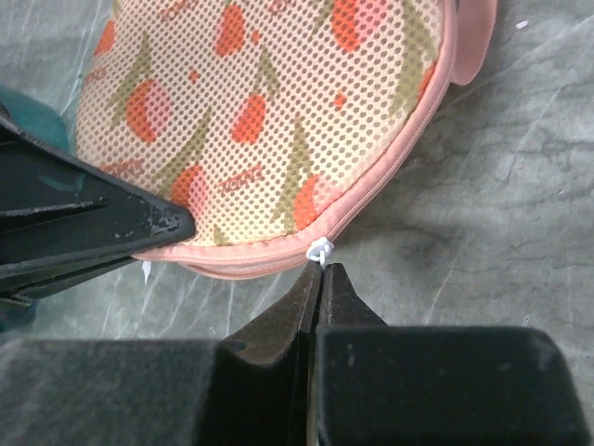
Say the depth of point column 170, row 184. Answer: It's 7.5 inches away.
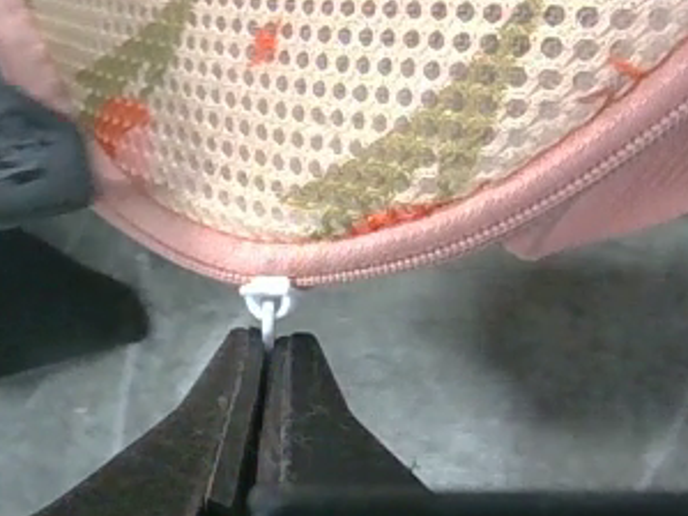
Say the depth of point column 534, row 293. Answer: It's 6.4 inches away.
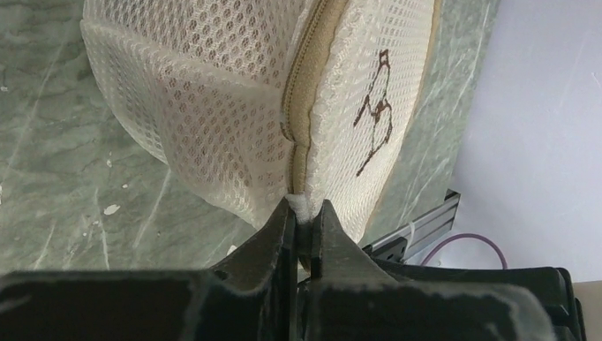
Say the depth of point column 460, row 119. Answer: It's 21.6 inches away.
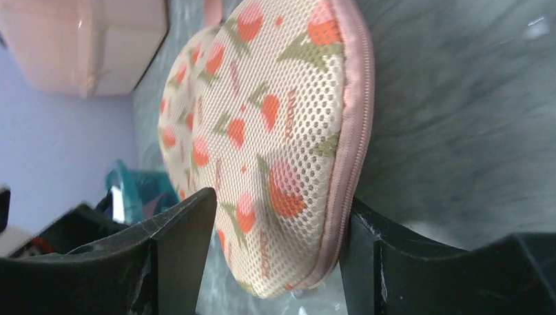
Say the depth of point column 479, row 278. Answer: It's 1.6 inches away.
